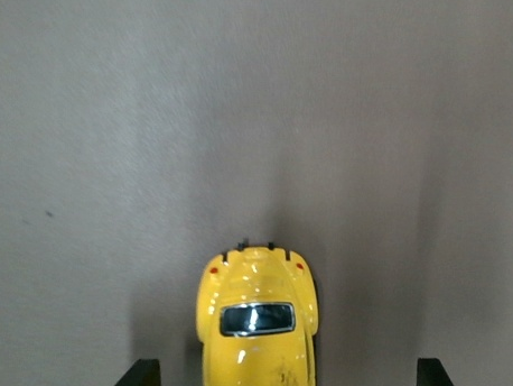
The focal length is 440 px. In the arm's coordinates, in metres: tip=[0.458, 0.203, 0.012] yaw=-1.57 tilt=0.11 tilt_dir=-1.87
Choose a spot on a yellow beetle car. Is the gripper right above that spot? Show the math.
Yellow beetle car: pixel (258, 360)
Where the gripper would land: (289, 366)
Offset right in the image ~ -0.011 m
Offset up in the image ~ 0.013 m
Image right, in the arm's axes = (cos(yaw), sin(yaw)) = (cos(-1.57), sin(-1.57)) = (0.001, -1.000)
Image up, in the arm's axes = (-sin(yaw), cos(yaw)) = (1.000, 0.001)
Move = offset right * image right + offset up * image up = -0.011 * (0.001, -1.000) + 0.013 * (1.000, 0.001) = (0.013, 0.011) m
Goal = tip + move = (0.458, 0.203) + (0.013, 0.011) = (0.471, 0.214) m
Distance to move = sqrt(0.013**2 + 0.011**2) = 0.017 m
Lined up (within 0.02 m)? 0.017 < 0.02, so yes
